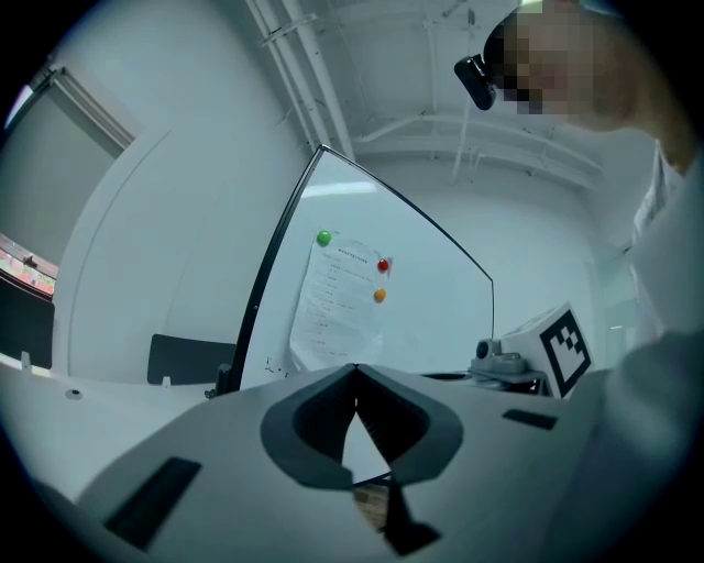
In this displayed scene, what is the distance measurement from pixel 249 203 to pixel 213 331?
0.820m

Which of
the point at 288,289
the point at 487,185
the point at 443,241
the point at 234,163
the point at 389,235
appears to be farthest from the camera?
the point at 487,185

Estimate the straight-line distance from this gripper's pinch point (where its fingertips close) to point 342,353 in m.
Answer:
0.220

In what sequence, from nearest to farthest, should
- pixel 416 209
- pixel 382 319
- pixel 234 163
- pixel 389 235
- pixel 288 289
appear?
pixel 288 289
pixel 382 319
pixel 389 235
pixel 416 209
pixel 234 163

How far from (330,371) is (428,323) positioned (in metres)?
0.459

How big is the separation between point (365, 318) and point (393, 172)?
2146 millimetres

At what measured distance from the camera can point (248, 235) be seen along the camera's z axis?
0.951 m

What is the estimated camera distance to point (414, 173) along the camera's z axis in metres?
1.770

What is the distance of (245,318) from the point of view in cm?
24.9

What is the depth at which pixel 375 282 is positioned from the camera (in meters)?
0.396

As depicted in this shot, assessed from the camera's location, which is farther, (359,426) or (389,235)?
(389,235)

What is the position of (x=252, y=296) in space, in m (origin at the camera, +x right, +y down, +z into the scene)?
(-0.174, 0.026, 0.260)

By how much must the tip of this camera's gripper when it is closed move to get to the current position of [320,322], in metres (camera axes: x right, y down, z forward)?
(-0.069, 0.024, 0.190)

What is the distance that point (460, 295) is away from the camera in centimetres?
61.8

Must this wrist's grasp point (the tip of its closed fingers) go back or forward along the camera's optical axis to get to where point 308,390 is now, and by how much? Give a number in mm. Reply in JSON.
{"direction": "back", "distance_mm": 41}

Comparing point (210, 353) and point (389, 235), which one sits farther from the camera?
point (210, 353)

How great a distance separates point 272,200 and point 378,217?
3.458 feet

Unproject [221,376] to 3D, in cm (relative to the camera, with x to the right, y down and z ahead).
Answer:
(-21.2, 15.4, 20.4)

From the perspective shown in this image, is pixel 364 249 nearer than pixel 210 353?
Yes

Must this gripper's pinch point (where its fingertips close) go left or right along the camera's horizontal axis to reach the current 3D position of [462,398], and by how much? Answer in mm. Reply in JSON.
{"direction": "right", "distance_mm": 37}

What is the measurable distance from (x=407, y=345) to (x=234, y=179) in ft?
4.145

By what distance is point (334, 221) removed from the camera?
36.8cm

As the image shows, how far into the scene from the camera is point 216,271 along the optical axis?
76.0 cm

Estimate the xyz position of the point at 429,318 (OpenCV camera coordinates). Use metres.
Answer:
(0.238, 0.116, 0.487)

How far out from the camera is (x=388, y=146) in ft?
5.607

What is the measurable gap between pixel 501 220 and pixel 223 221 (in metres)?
2.324

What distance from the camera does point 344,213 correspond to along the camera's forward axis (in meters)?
0.385
